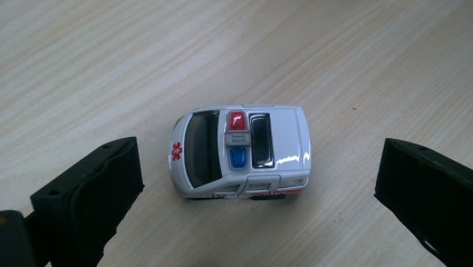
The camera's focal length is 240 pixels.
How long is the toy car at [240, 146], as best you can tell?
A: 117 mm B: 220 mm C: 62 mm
C: 62 mm
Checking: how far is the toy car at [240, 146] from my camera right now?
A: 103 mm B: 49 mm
A: 103 mm
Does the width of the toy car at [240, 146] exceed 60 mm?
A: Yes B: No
B: No
